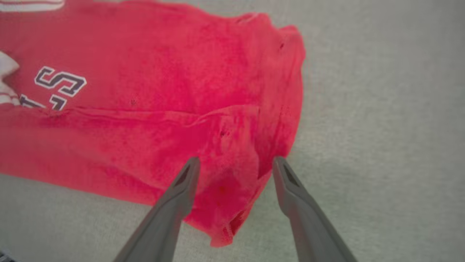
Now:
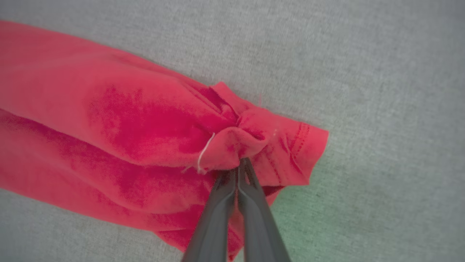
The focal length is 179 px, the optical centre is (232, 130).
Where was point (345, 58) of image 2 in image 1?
[315, 66]
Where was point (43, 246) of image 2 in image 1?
[81, 231]
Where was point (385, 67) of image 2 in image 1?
[345, 71]
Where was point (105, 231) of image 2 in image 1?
[137, 210]
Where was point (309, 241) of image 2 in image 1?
hidden
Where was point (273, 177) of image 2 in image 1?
[267, 153]
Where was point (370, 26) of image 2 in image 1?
[332, 42]
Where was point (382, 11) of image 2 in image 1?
[341, 31]
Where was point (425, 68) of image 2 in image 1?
[376, 70]
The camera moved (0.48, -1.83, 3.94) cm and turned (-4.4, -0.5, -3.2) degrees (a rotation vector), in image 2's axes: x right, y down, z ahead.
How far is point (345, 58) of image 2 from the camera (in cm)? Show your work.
Same point in image 1: (315, 66)
Lens distortion: small
With the camera's turn undone = (315, 66) rotated by (4.4, 0.5, 3.2) degrees = (323, 55)
Parallax in x = 323 - 345 = -22 px
Pixels from centre = 323 - 232 = 91 px
Depth = (focal length × move right - pixels from centre × move ahead) / parallax = (179 × 0.48 - 91 × 3.94) / (-22) = (85.92 - 358.54) / (-22) = -272.62 / (-22) = 12.4 cm
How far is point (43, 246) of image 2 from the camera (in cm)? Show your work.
Same point in image 1: (81, 231)
Lens distortion: too large to triangulate
Depth by eye ≈ 13.7 cm
